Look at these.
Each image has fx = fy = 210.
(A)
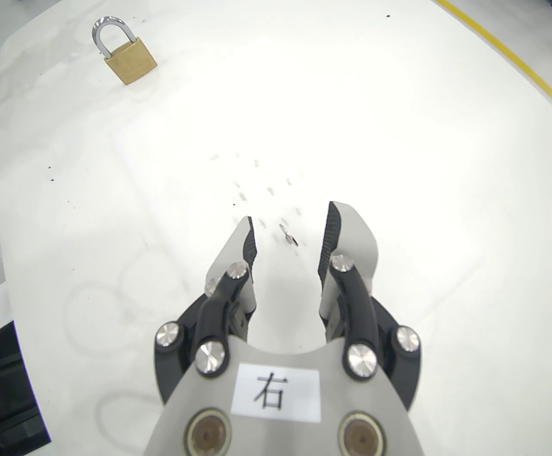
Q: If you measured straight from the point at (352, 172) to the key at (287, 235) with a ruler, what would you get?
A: 7.8 cm
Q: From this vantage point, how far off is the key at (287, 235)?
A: 16.5 cm
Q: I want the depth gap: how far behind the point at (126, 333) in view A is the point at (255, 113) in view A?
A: 4.4 cm
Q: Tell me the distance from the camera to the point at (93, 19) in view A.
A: 30.6 cm
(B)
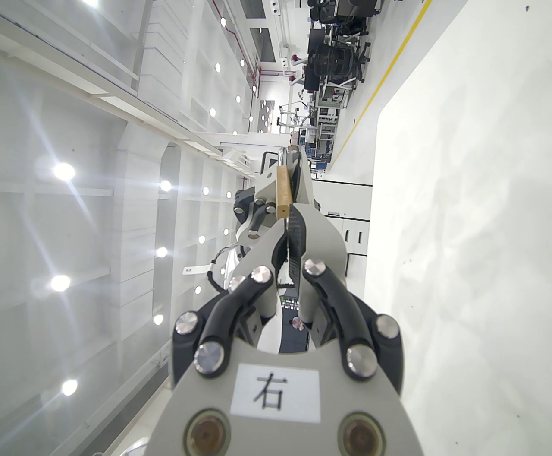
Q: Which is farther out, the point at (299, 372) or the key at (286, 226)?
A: The key at (286, 226)
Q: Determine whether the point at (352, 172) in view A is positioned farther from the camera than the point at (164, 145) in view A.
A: No
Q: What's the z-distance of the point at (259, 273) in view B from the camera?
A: 10.4 cm
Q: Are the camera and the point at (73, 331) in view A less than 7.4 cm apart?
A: No
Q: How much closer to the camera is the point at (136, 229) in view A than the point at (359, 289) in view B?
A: 247.1 cm
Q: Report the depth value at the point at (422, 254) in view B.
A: 33.5 cm
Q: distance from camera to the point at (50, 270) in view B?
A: 279.3 cm
